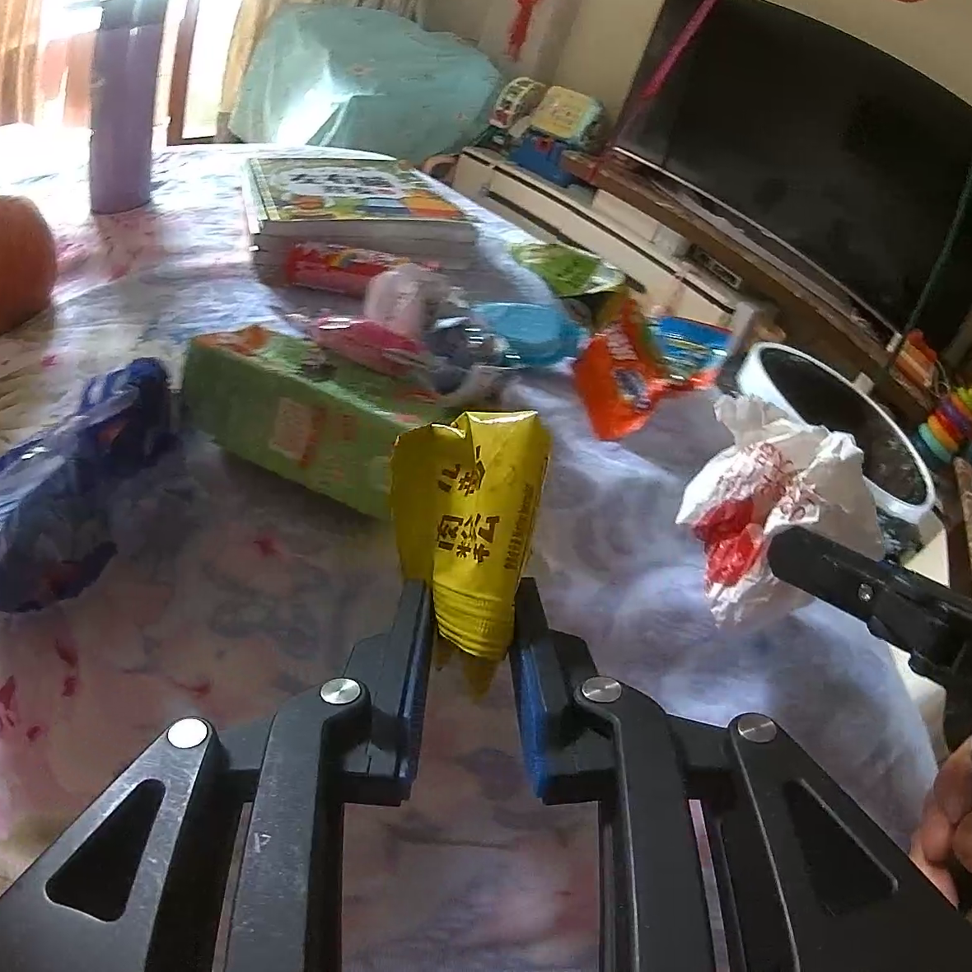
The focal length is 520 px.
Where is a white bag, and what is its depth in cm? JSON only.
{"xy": [789, 471], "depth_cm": 14.4}
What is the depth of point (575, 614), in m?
0.19
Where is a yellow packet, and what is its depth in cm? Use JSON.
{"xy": [464, 483], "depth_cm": 10.8}
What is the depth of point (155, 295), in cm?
27.2
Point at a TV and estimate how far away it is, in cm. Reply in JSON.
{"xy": [834, 151], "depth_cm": 89.5}
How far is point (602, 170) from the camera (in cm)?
129.6
